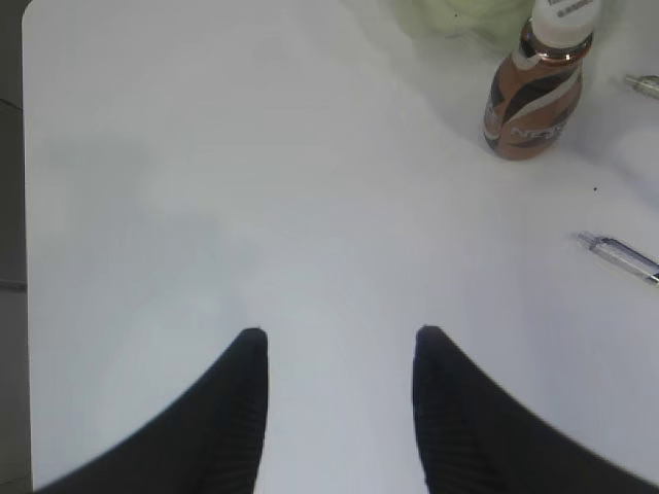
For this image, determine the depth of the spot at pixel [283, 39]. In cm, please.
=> Approximately 47.4 cm
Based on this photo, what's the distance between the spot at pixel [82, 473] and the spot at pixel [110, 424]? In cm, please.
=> Approximately 42.0 cm
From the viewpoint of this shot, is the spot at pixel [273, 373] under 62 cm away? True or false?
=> True
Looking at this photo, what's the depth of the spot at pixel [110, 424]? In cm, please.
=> Approximately 43.2 cm
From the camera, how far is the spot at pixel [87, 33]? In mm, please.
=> Approximately 522 mm
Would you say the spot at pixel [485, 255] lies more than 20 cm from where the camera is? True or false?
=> True
